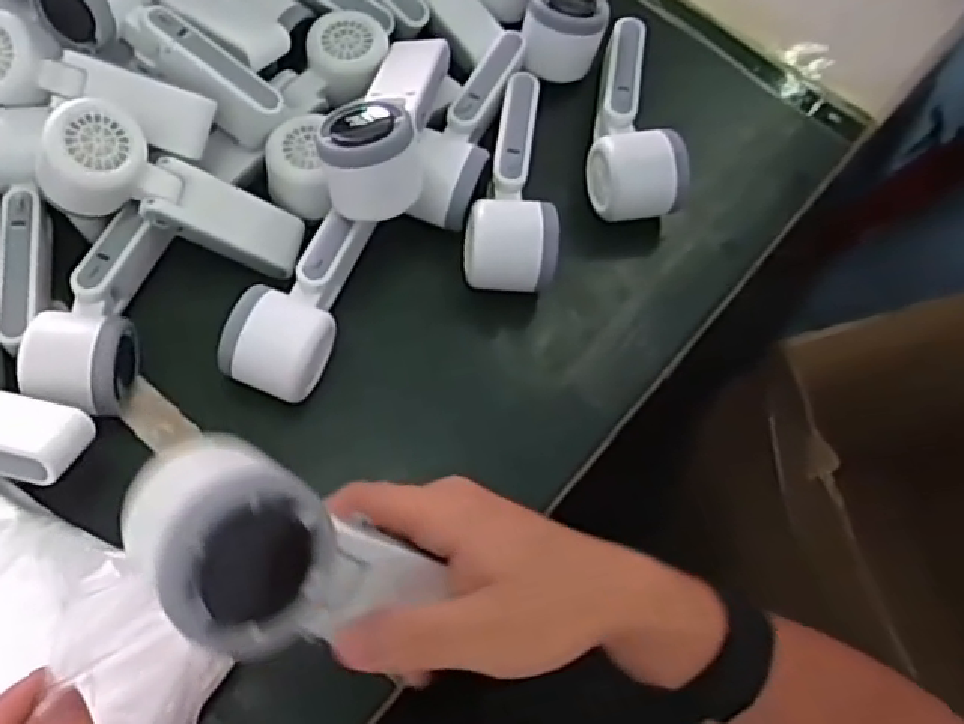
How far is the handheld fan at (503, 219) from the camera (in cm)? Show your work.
Edge pixels: (522, 71), (508, 291)
Actual span: about 14.8 cm
Span in pixels = sqrt((522 - 508)^2 + (291 - 71)^2) = 220 px
Focal length: about 850 px
Distance from the camera = focal length * actual span / span in pixels = 850 * 14.8 / 220 = 57.2 cm
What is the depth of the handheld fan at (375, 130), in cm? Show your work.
Edge pixels: (397, 41), (359, 222)
Actual span: about 11.8 cm
Span in pixels = sqrt((397 - 359)^2 + (222 - 41)^2) = 185 px
Distance from the camera = focal length * actual span / span in pixels = 850 * 11.8 / 185 = 54.2 cm
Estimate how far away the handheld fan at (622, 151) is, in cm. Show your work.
Edge pixels: (635, 17), (634, 220)
Actual span: about 14.5 cm
Span in pixels = sqrt((635 - 634)^2 + (220 - 17)^2) = 203 px
Distance from the camera = focal length * actual span / span in pixels = 850 * 14.5 / 203 = 60.7 cm
